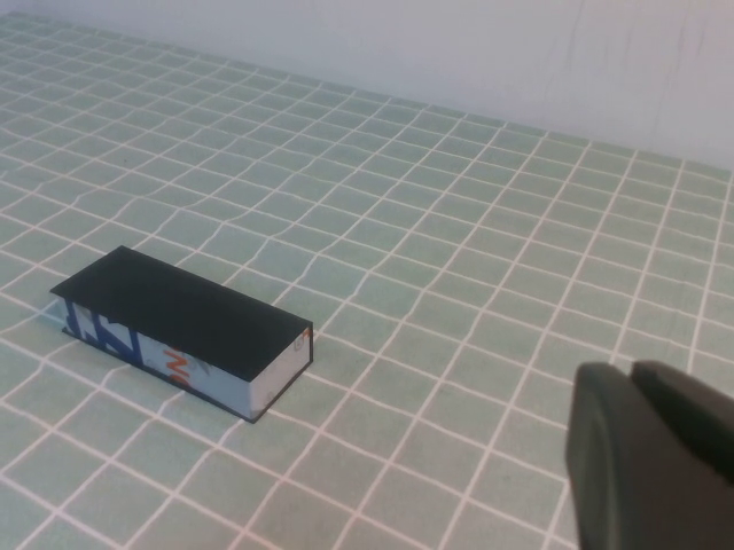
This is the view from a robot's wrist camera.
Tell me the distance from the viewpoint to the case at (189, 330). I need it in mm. 458 mm.
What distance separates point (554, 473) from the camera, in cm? 43.6 cm.
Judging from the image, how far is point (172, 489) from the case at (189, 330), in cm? 10.1 cm.
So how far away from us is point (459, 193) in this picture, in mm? 732 mm.
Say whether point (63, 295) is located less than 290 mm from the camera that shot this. Nope.
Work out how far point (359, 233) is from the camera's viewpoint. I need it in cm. 65.9 cm.
